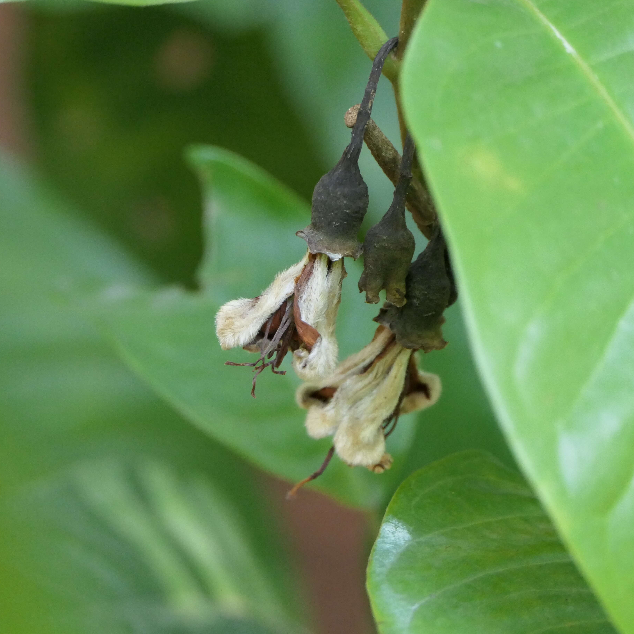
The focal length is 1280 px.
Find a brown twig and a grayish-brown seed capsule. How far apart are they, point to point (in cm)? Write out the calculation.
Brown twig: pixel (391, 171), depth ≈ 21.4 cm
Grayish-brown seed capsule: pixel (345, 185), depth ≈ 20.6 cm
Gap across the image ≈ 0.9 cm
Depth gap = 21.4 - 20.6 = 0.8 cm
Total distance = √(gap across the image² + depth gap²) = √(0.9² + 0.8²) = 1.2 cm
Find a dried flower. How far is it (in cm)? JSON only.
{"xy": [366, 400], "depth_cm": 21.8}
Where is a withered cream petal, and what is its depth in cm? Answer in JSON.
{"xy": [320, 317], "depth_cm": 20.8}
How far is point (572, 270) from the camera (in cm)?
17.8
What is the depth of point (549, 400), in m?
0.171
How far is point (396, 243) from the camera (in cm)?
20.2
